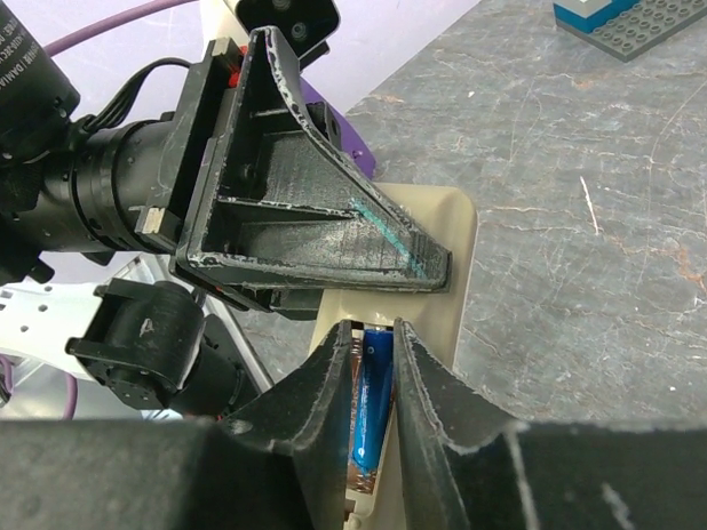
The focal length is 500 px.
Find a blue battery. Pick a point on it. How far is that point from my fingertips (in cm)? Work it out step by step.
Where the fingertips would meet: at (372, 332), depth ≈ 14.9 cm
Blue battery: at (373, 400), depth ≈ 14.7 cm
Ahead = object depth − fingertip depth = 14.7 − 14.9 = -0.2 cm
Right of the fingertips ≈ 0.0 cm
Down from the fingertips ≈ 2.0 cm
Straight-line distance = √(ahead² + right² + down²) = √((-0.2)² + 0.0² + 2.0²) = 2.0 cm
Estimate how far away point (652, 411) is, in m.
0.315
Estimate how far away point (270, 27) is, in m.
0.186
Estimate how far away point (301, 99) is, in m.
0.186
